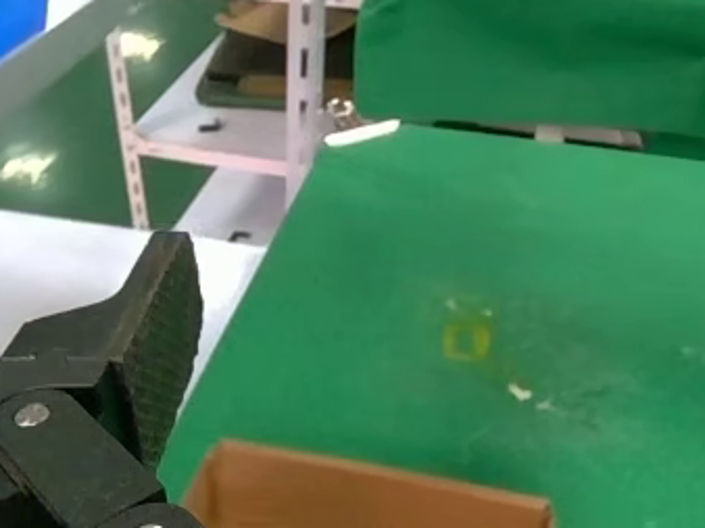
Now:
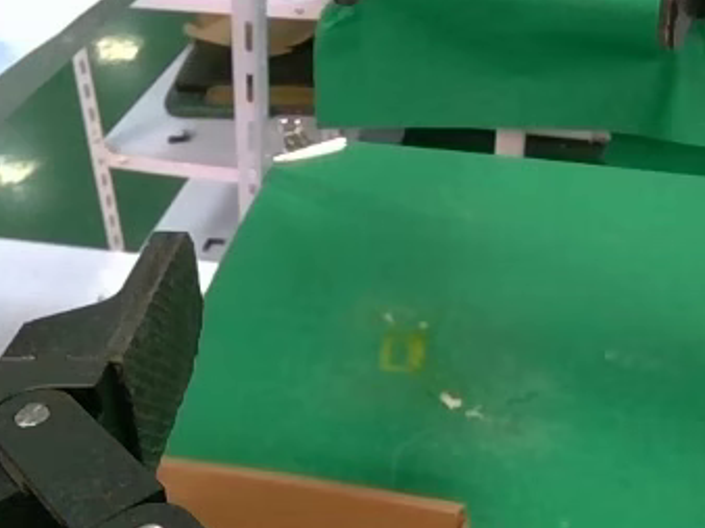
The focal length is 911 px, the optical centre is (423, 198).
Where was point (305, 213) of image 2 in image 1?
[360, 195]
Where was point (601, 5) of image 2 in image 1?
out of view
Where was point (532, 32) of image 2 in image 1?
[580, 25]
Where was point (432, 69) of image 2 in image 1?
[476, 61]
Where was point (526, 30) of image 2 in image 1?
[574, 22]
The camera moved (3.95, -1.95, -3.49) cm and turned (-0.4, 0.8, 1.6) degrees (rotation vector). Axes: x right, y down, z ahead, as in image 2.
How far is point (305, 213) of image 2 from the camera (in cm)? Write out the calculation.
In image 1: (360, 195)
Lens distortion: small
Corrected for the turn = (360, 195) rotated by (0.4, -0.8, -1.6) degrees = (347, 191)
Shift in x = 347 - 305 = 42 px
Pixels from centre = 347 - 423 = -76 px
Depth = (focal length * move right - pixels from centre * move ahead) / shift = (911 * 3.95 - (-76) * (-3.49)) / 42 = (3598.45 - 265.24) / 42 = 3333.21 / 42 = 79.4 cm
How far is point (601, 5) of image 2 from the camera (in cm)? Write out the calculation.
In image 1: out of view, so can't triangulate
Depth by eye ~ 134.3 cm
